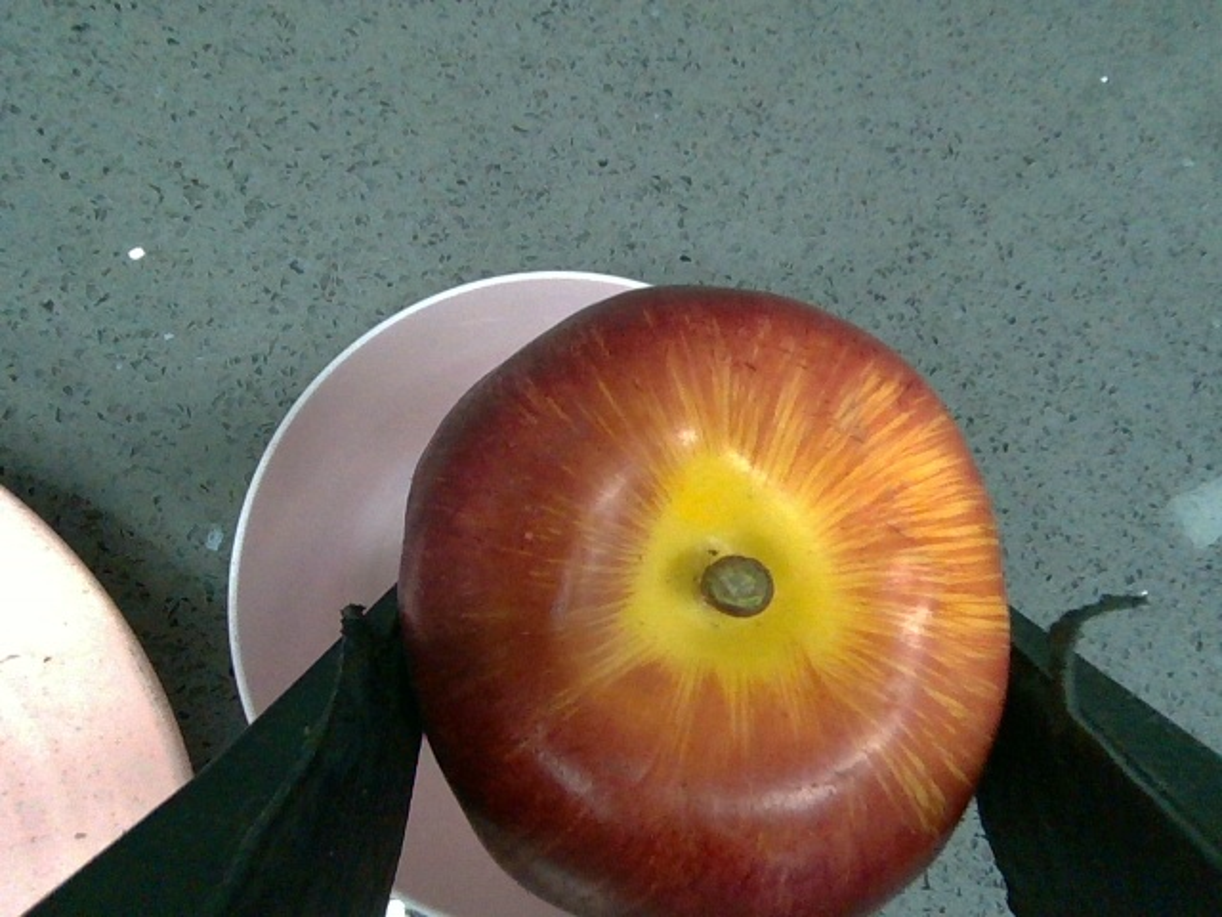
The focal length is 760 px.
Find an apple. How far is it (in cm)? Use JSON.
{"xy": [707, 621], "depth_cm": 7.6}
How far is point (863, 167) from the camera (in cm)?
23.8
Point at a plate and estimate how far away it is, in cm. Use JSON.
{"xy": [319, 526], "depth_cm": 14.5}
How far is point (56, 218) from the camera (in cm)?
18.3
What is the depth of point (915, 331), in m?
0.224
